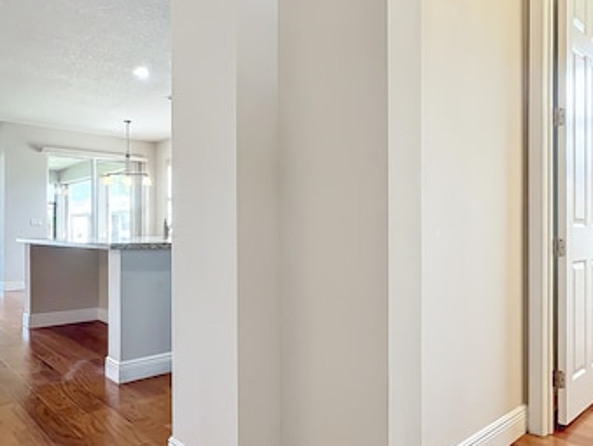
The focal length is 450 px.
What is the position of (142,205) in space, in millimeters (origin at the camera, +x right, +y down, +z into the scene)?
(-3274, -366, 9128)

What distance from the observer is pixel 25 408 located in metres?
2.33

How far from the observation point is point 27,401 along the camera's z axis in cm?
243

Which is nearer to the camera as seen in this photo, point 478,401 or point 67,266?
point 478,401

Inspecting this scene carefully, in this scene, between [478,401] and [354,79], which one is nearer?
[354,79]

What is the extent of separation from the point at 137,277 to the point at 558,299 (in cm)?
242

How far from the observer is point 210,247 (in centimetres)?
164

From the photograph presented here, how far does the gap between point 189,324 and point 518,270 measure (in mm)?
1611

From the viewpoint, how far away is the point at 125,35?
407cm

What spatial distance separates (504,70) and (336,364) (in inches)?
63.2

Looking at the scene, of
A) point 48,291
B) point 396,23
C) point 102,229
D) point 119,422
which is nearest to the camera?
point 396,23

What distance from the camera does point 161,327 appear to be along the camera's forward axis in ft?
10.1

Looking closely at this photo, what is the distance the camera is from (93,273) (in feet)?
15.2

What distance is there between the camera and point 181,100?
70.1 inches

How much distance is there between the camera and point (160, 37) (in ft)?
13.8

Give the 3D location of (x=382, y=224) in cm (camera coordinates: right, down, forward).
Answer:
(24, 1, 139)

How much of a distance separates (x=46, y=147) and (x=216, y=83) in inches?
281

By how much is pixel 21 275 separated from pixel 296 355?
7.01 m

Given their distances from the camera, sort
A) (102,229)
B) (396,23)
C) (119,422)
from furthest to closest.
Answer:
(102,229), (119,422), (396,23)

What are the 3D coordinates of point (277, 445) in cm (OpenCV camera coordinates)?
(-8, 82, 166)

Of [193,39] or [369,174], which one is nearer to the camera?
[369,174]

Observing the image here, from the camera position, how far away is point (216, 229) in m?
1.61

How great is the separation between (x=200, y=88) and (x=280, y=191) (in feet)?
1.63
